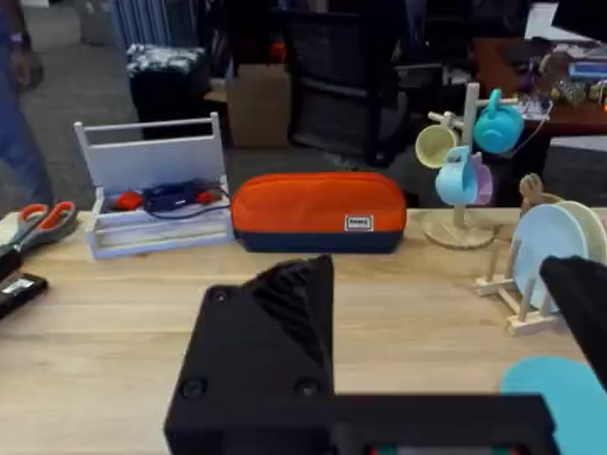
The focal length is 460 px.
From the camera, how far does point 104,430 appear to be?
404 mm

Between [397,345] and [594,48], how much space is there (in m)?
2.37

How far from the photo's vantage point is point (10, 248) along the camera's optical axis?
1.782ft

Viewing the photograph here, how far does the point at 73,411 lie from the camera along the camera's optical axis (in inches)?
16.64

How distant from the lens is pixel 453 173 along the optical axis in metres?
0.56

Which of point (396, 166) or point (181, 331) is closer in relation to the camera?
point (181, 331)

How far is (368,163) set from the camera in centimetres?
199.1

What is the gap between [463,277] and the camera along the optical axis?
1.831ft

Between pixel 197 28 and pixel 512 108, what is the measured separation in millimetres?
3699

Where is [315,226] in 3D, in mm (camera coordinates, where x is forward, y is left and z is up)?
(602, -16, 1)

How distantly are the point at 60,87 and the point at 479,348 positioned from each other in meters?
5.37

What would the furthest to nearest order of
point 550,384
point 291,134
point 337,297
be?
1. point 291,134
2. point 337,297
3. point 550,384

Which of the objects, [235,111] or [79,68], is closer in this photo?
[235,111]

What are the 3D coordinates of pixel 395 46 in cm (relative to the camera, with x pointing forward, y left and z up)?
(342.7, -69.0, 135.9)

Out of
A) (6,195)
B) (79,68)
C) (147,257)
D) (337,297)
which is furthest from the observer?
(79,68)

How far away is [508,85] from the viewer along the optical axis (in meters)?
1.69

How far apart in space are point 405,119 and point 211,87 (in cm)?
196.3

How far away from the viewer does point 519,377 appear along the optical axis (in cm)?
41.8

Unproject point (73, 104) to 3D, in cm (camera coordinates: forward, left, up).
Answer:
(431.3, 206.0, 111.0)

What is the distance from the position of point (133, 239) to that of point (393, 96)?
1677mm

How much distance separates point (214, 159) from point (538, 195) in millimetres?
453

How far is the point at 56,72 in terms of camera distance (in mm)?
5409

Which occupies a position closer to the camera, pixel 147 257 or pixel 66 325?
pixel 66 325
